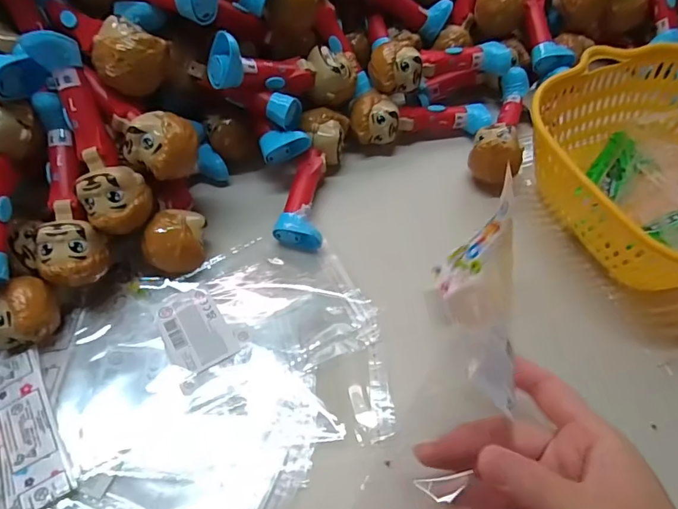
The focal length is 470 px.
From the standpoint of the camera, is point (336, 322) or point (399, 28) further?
point (399, 28)

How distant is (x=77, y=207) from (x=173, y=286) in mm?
80

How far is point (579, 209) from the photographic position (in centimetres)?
33.2

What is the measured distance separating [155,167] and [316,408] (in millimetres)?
191

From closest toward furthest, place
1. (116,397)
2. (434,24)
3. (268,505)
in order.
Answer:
(268,505)
(116,397)
(434,24)

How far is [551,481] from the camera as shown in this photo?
0.655 feet

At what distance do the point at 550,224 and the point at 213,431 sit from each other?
301 mm

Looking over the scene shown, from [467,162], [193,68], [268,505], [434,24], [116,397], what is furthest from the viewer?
[434,24]

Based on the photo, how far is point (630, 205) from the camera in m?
0.37

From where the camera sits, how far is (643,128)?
0.43 meters

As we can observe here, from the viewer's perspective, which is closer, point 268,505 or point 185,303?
point 268,505

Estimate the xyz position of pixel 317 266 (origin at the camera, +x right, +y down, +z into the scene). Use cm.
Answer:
(-1.7, 1.0, 36.1)

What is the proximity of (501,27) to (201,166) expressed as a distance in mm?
303

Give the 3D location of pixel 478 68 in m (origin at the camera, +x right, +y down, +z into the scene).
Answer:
(0.130, -0.172, 0.439)

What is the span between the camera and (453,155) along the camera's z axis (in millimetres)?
418

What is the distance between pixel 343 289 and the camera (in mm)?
349

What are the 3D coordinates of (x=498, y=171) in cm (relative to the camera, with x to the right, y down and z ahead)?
(13.1, -6.7, 38.3)

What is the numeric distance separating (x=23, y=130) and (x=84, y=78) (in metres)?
0.05

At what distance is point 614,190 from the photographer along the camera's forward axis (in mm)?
385

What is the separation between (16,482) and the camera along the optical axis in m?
0.27

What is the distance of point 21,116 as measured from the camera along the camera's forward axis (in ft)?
1.03

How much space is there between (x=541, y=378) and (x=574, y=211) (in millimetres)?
144

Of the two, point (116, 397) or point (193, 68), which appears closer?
point (116, 397)
